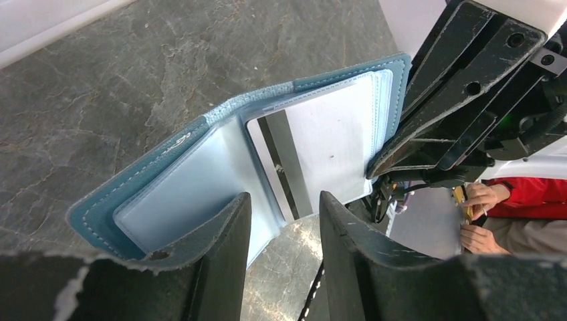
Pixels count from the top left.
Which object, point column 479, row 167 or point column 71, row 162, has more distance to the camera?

Point column 479, row 167

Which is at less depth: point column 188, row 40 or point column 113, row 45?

Point column 113, row 45

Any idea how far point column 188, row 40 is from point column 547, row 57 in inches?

Around 9.9 inches

